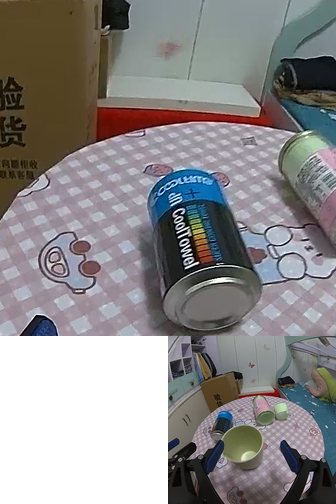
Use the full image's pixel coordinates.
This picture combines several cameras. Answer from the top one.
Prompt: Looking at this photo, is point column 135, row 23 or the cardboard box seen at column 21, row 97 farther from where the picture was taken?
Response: Point column 135, row 23.

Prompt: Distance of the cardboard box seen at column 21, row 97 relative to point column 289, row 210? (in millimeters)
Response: 869 millimeters.

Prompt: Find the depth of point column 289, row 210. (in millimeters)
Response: 376 millimeters.

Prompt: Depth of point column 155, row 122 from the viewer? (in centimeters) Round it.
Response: 145 centimeters.

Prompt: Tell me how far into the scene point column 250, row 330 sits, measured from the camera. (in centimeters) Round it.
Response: 24 centimeters.

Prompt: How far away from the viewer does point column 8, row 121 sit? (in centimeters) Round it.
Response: 103 centimeters.

